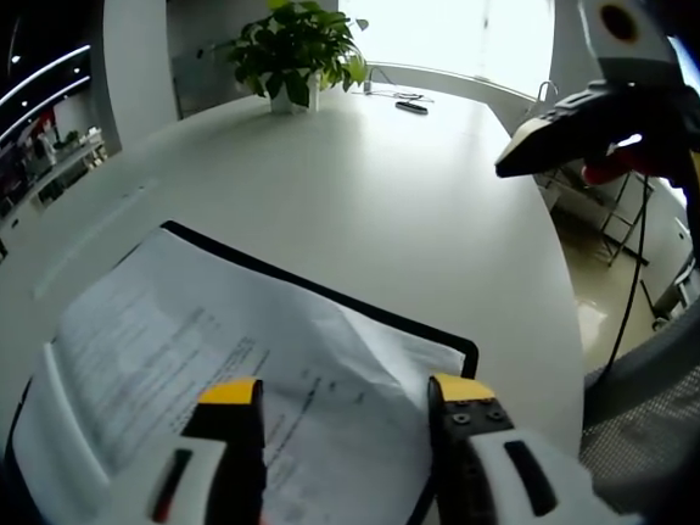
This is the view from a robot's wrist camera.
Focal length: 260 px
Query: Determine whether the point at (421,359) is located at a distance greater than 0.2 m from the camera. Answer yes or no.
Result: No.
Query: Determine whether the point at (419,52) is located at a distance greater than 0.8 m from the camera. Answer yes or no.
Result: Yes.
Query: Determine whether the point at (479,190) is located at a distance greater than 0.38 m from the camera. Answer yes or no.
Result: No.
Query: Determine whether the point at (435,84) is located at a distance greater than 3 m from the camera. Answer yes or no.
Result: No.
Query: Determine whether the point at (306,138) is located at a distance greater than 0.25 m from the camera. Answer yes or no.
Result: Yes.
